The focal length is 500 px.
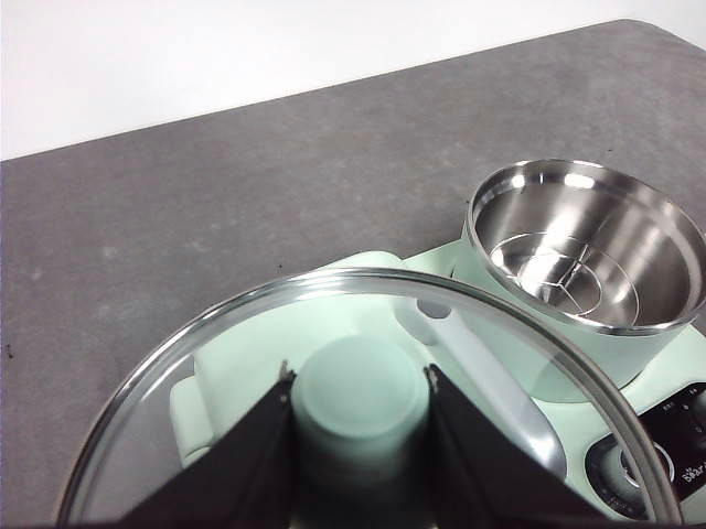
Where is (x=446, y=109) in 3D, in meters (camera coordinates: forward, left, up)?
(0.685, -0.116, 0.213)

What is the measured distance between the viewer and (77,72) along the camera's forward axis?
55.6 cm

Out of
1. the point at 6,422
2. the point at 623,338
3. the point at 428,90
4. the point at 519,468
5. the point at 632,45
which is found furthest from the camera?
the point at 632,45

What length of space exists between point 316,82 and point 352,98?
0.192ft

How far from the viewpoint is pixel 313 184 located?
1.870ft

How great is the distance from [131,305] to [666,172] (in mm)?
614

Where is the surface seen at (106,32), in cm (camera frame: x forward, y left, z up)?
(54.3, 27.5, 25.1)

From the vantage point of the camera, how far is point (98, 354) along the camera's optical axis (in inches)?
16.29

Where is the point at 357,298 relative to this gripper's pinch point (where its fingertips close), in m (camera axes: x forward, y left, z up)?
(0.057, 0.001, 0.014)

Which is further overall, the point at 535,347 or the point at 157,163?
the point at 157,163

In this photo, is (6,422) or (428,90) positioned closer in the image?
(6,422)

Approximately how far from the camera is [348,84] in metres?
0.720

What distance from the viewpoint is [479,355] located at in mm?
281

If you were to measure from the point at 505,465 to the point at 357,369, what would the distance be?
0.129 feet

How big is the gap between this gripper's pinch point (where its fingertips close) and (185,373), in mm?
68

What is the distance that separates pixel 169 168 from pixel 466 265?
393 mm

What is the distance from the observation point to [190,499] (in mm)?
72

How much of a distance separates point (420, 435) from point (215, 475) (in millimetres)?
44

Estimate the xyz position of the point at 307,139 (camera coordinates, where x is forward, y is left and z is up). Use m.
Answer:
(0.628, 0.068, 0.158)

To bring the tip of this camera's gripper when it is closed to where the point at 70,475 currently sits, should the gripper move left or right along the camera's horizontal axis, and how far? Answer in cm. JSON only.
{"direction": "left", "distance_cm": 7.9}

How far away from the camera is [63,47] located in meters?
0.532

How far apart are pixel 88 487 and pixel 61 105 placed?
56.4cm

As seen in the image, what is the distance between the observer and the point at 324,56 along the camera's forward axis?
68.4 centimetres

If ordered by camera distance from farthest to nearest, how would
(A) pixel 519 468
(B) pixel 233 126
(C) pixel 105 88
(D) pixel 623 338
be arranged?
(B) pixel 233 126
(C) pixel 105 88
(D) pixel 623 338
(A) pixel 519 468

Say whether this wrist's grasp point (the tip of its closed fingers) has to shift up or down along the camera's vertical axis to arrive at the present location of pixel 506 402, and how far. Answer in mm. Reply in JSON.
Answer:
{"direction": "down", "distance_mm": 46}

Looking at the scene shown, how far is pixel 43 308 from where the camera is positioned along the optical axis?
1.450 ft

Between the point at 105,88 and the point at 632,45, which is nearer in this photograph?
the point at 105,88
